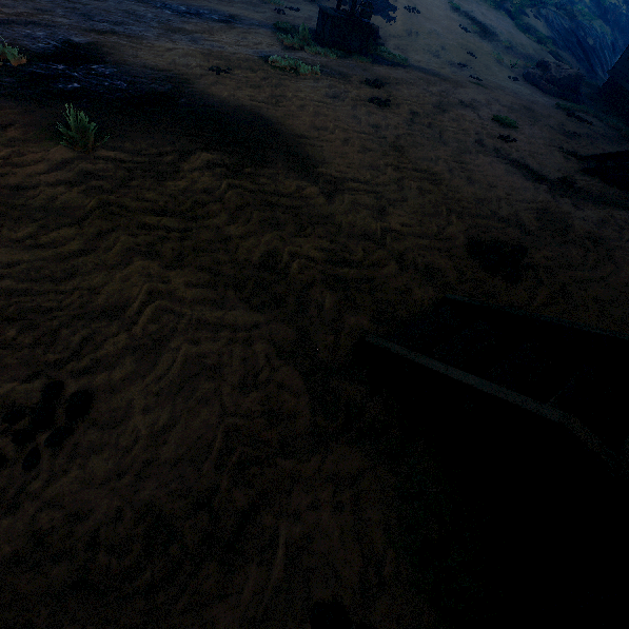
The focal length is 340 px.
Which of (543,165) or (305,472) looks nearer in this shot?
(305,472)

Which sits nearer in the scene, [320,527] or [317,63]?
[320,527]

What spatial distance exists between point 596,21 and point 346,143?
3804 cm

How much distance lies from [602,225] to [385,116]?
15.2 ft

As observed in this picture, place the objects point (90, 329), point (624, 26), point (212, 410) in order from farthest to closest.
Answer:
point (624, 26) > point (90, 329) > point (212, 410)

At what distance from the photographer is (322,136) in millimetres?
5825

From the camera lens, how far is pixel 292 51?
945 cm

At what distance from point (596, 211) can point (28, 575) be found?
815 centimetres

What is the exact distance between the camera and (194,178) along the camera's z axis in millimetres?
4086

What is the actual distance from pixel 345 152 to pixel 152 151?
9.65ft

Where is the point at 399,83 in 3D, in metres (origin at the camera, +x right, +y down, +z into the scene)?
(2.39, -6.46, 9.35)

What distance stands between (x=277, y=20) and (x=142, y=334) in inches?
554

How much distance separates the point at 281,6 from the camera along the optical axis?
13923mm

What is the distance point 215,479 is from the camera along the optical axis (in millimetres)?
2044

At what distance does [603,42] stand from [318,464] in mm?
40182

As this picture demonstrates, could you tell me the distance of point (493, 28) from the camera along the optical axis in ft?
63.0

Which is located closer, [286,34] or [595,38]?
[286,34]

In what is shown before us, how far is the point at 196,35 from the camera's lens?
27.2 feet

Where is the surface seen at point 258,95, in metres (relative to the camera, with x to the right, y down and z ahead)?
(-1.06, -4.15, 6.36)

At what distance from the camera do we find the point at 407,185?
525 cm

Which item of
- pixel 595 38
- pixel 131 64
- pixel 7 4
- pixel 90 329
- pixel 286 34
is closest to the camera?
pixel 90 329

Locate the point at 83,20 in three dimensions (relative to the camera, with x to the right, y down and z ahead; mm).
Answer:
(-4949, -6311, 7254)

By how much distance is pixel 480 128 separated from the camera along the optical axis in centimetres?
823
